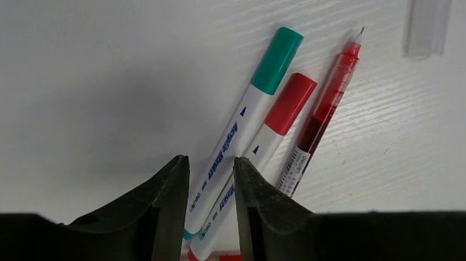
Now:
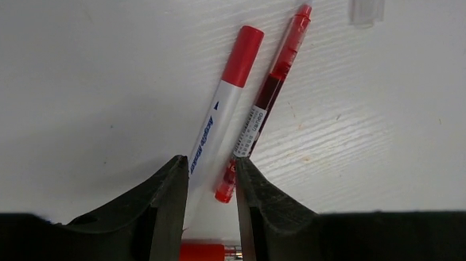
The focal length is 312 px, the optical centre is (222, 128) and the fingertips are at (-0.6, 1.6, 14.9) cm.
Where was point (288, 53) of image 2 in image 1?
[333, 95]
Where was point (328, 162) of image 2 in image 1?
[372, 195]
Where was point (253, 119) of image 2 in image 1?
[296, 161]
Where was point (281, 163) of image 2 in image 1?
[324, 198]
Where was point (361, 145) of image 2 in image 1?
[407, 177]
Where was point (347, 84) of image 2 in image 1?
[396, 118]
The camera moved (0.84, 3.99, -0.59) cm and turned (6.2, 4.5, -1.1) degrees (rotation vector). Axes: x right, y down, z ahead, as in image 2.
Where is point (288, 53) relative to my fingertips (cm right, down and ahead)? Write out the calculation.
Match in image 1: (333, 95)
Lens distortion: small
With the camera's turn undone = (333, 95) rotated by (-6.2, -4.5, 1.1) degrees = (306, 131)
Shift in y = 131 − 53 = 78 px
Pixels from centre = 131 − 128 = 3 px
Depth = (focal length × move down − pixels from centre × move ahead) ÷ shift = (312 × 3.99 − 3 × (-0.59)) ÷ 78 = (1244.88 − (-1.77)) ÷ 78 = 1246.65 ÷ 78 = 16.0 cm
Right of the camera = (x − centre x) × depth ÷ focal length = (288 − 222) × 16.0 ÷ 312 = 3.4 cm
Down from the camera = (y − centre y) × depth ÷ focal length = (53 − 128) × 16.0 ÷ 312 = -3.8 cm
Offset = (right, down, depth) − fingertips = (3.4, -3.8, 16.0) − (-0.6, 1.6, 14.9) = (4.0, -5.4, 1.1) cm
Would closing now pinch that exact spot? no
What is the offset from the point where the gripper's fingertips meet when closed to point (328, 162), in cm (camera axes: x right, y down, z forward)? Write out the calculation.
Match in image 1: (372, 195)
Lens distortion: small
With the camera's turn undone = (372, 195) rotated by (-6.2, -4.5, 1.1) degrees = (345, 231)
Shift in y = 231 − 162 = 69 px
Pixels from centre = 231 − 128 = 103 px
Depth = (focal length × move down − pixels from centre × move ahead) ÷ shift = (312 × 3.99 − 103 × (-0.59)) ÷ 69 = (1244.88 − (-60.77)) ÷ 69 = 1305.65 ÷ 69 = 18.9 cm
Right of the camera = (x − centre x) × depth ÷ focal length = (328 − 222) × 18.9 ÷ 312 = 6.4 cm
Down from the camera = (y − centre y) × depth ÷ focal length = (162 − 128) × 18.9 ÷ 312 = 2.1 cm
Offset = (right, down, depth) − fingertips = (6.4, 2.1, 18.9) − (-0.6, 1.6, 14.9) = (7.0, 0.5, 4.0) cm
Would closing now pinch that exact spot? no
